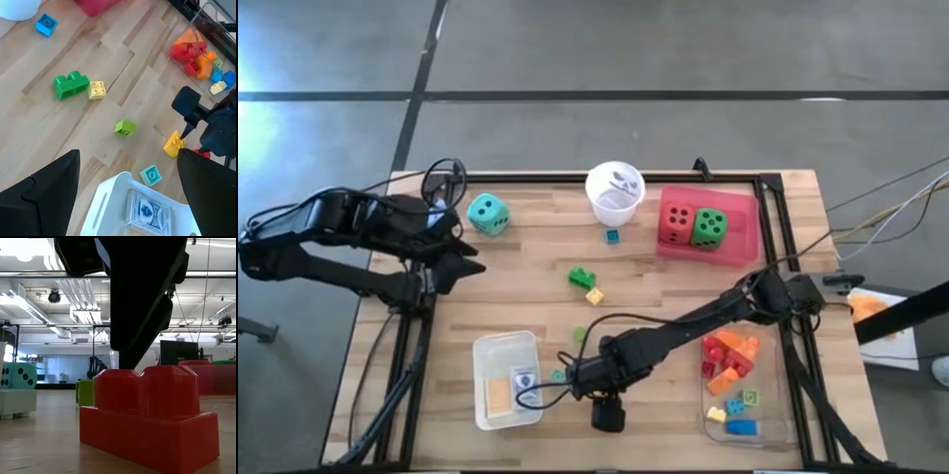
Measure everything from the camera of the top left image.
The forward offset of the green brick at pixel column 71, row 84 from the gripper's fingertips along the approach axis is 30 centimetres.
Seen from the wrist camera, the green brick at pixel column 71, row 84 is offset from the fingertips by 9 centimetres to the left.
